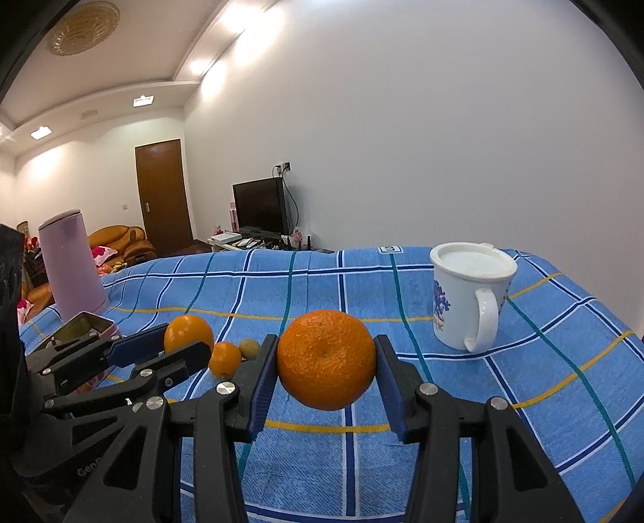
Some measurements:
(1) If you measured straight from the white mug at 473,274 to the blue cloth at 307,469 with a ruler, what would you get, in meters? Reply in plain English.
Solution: Between the white mug at 473,274 and the blue cloth at 307,469, the distance is 0.207 m.
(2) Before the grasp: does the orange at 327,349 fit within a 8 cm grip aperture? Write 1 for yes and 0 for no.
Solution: 1
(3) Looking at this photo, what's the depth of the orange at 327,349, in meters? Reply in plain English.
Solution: The orange at 327,349 has a depth from the camera of 0.099 m.
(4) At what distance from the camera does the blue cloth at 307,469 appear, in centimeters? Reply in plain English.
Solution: The distance from the camera to the blue cloth at 307,469 is 13.2 cm.
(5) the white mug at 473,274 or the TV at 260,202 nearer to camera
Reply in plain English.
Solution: Measured from the camera, the closer of the white mug at 473,274 and the TV at 260,202 is the white mug.
